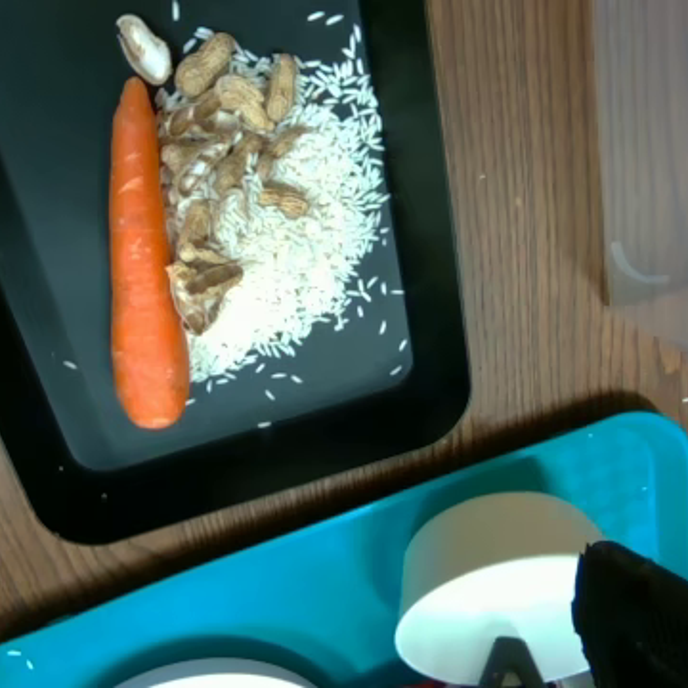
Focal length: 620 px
Q: Which side should I shove the carrot from, left or right, so it slides out of the frame across the closer side edge? Return JSON.
A: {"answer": "right"}
Q: If the gripper was sweeping leftward in the camera view to line up with the carrot and stopped now, which describes its error, stopped short or overshot? Return JSON.
A: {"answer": "stopped short"}
